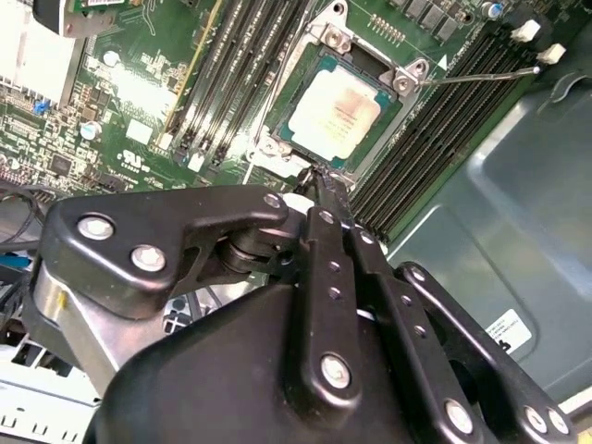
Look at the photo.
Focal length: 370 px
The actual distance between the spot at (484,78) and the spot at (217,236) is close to 18 cm.
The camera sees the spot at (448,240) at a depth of 22 cm.
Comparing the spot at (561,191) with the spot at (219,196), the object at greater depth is the spot at (561,191).
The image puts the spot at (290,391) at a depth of 6 cm.
